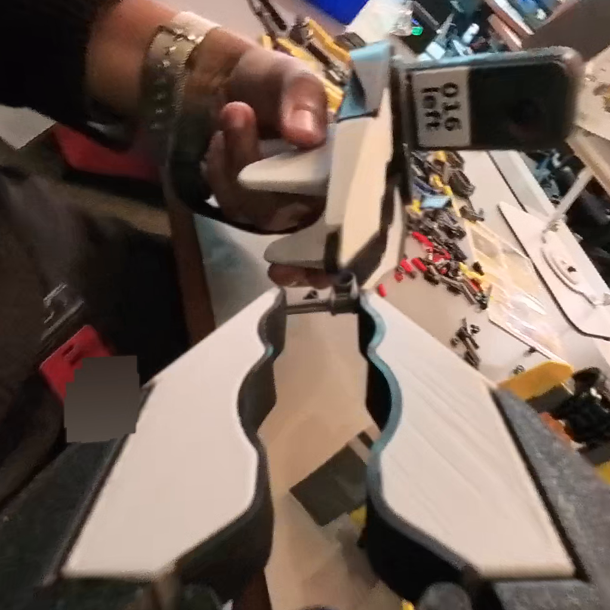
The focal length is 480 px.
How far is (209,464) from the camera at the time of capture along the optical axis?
0.08m

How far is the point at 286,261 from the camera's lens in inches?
8.30

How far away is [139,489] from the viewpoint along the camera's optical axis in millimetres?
74

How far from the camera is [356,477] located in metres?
0.20

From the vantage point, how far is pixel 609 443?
0.20 m

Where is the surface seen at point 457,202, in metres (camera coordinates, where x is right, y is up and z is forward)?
(0.189, 0.120, 0.590)

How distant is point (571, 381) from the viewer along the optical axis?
0.674ft

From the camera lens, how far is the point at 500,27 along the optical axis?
2.52 meters

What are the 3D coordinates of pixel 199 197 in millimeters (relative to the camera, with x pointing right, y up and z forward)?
(-57, 56, 273)

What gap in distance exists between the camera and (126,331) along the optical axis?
0.918 ft

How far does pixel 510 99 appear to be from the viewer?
0.24 meters

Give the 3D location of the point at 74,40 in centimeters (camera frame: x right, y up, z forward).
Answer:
(-12.2, 13.9, 27.9)
